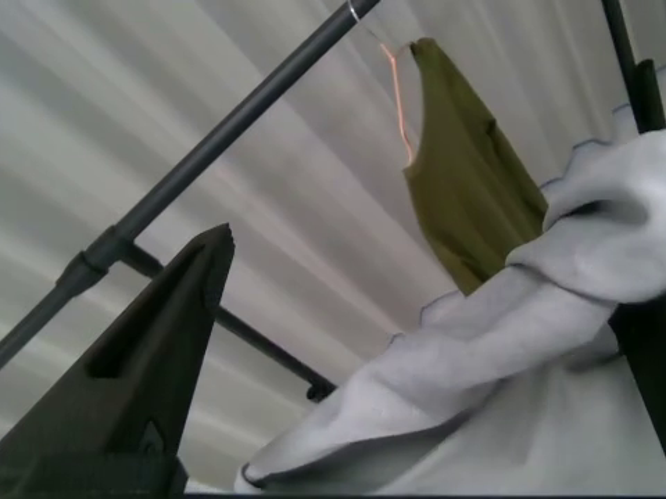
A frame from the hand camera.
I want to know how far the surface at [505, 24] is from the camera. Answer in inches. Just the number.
50.3
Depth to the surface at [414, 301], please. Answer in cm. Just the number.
153.7
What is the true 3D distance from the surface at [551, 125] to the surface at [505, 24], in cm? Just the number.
40.5
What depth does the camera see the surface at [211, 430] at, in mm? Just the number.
1392
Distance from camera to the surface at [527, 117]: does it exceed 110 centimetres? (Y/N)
Y
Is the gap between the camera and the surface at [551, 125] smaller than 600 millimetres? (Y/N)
N
